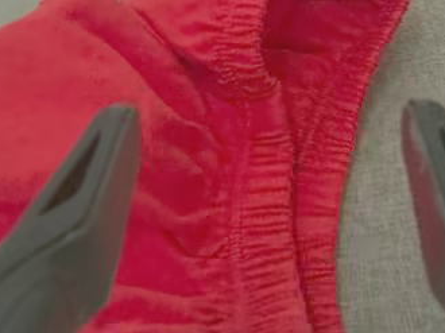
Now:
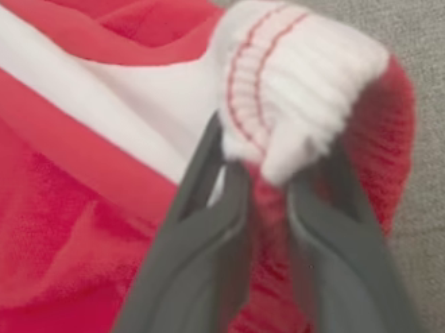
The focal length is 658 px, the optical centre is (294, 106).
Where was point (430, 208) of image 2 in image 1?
[398, 56]
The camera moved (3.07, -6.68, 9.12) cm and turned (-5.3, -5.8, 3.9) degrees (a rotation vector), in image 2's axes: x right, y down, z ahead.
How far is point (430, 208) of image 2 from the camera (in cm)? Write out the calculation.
Match in image 1: (398, 56)
Lens distortion: small
Corrected for the turn = (398, 56) rotated by (5.3, 5.8, -3.9) degrees = (463, -17)
Parallax in y = -17 - 208 = -225 px
Pixels from centre = -17 - 106 = -123 px
Depth = (focal length * move down - pixels from centre * move ahead) / parallax = (658 * (-6.68) - (-123) * 9.12) / (-225) = (-4395.44 - (-1121.76)) / (-225) = -3273.68 / (-225) = 14.5 cm
